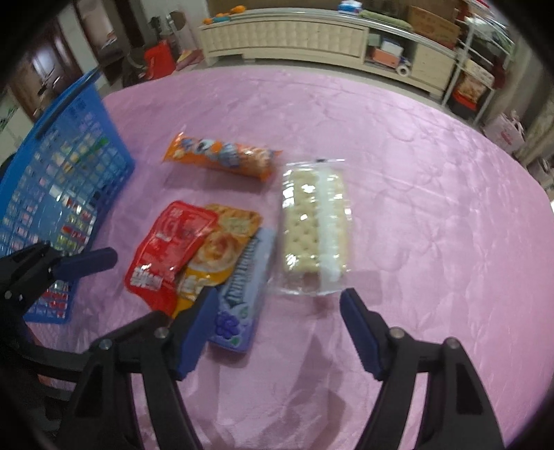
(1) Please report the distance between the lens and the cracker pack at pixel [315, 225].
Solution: 5.7 in
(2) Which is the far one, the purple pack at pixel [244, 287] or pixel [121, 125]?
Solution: Pixel [121, 125]
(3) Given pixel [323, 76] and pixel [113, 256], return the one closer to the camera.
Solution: Pixel [113, 256]
